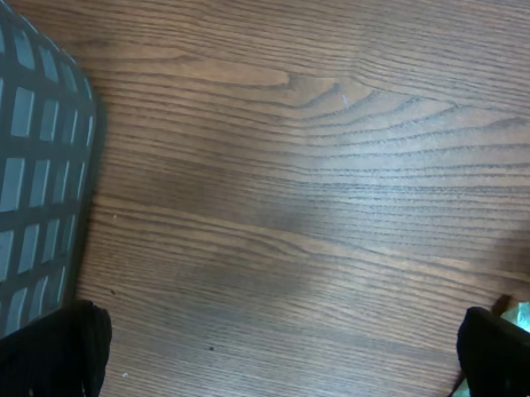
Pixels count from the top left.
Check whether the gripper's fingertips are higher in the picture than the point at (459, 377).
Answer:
Yes.
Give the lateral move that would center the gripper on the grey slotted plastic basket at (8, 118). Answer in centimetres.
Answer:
It's 12.1cm left.
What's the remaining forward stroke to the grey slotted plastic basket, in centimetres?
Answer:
Estimated 9.2cm.
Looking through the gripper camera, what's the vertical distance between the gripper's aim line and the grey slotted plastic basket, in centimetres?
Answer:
Just 2.9cm up.
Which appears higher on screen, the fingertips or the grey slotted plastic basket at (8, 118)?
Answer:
In the 2D image, the grey slotted plastic basket at (8, 118) appears higher than the fingertips.
